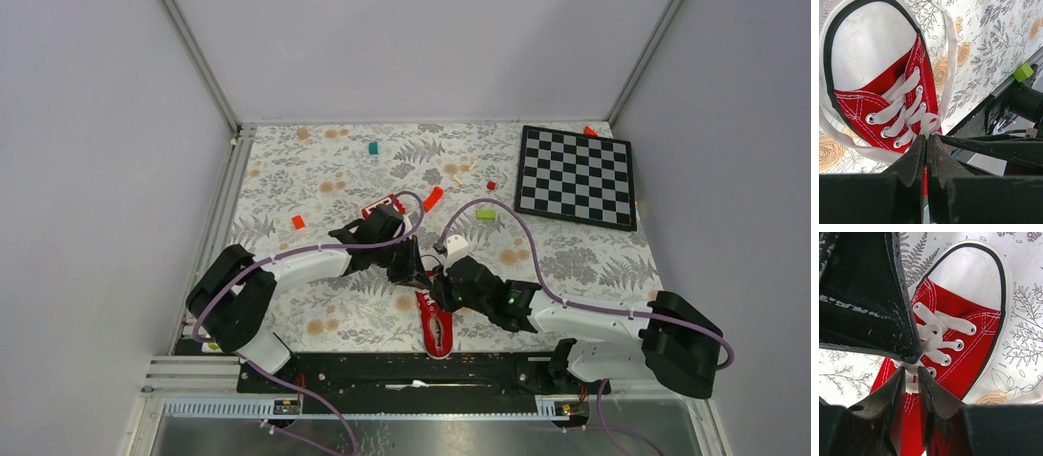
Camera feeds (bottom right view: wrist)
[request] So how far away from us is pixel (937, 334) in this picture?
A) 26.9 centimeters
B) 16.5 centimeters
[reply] B
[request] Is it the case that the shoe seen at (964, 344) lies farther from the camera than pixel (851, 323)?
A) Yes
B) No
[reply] A
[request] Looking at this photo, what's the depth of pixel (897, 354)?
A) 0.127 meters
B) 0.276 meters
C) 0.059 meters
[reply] A
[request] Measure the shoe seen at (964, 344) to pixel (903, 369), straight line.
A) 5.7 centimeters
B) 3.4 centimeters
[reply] A
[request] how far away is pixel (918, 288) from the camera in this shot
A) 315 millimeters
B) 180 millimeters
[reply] B
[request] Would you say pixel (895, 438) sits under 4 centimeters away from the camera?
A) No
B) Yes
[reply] A
